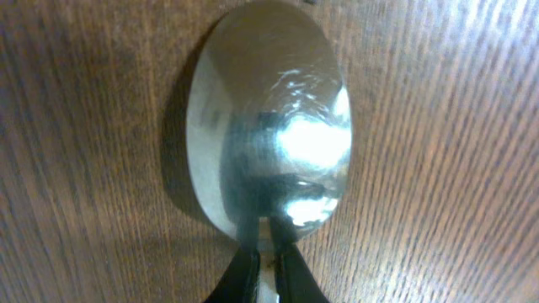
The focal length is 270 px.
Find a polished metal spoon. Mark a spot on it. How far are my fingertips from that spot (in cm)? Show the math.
Where the fingertips would meet: at (266, 250), depth ≈ 9.5 cm
Polished metal spoon: at (270, 125), depth ≈ 7.3 cm
Forward = object depth − fingertip depth = 7.3 − 9.5 = -2.2 cm
Right of the fingertips ≈ 0.1 cm
Down from the fingertips ≈ -4.1 cm
Straight-line distance = √(forward² + right² + down²) = √((-2.2)² + 0.1² + (-4.1)²) = 4.7 cm
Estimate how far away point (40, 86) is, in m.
0.07
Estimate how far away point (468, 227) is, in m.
0.10
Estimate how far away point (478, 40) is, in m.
0.07
